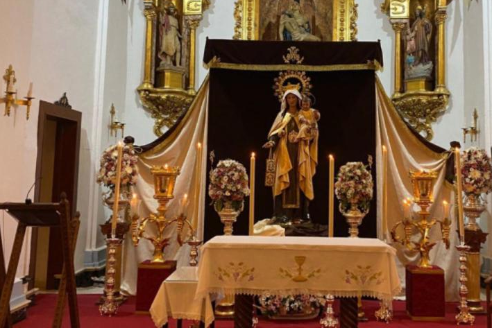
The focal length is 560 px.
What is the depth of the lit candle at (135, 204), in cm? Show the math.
Edges: (135, 192), (133, 215)
Actual size ≈ 29.0 cm
Size in pixels = √((135 − 133)² + (215 − 192)²) = 23 px
Distance = focal length × actual size / size in pixels = 560 × 29.0 / 23 = 706.1 cm
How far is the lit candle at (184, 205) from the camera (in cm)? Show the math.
Edges: (185, 193), (182, 214)
Actual size ≈ 28.1 cm
Size in pixels = √((185 − 182)² + (214 − 193)²) = 21 px
Distance = focal length × actual size / size in pixels = 560 × 28.1 / 21 = 749.3 cm
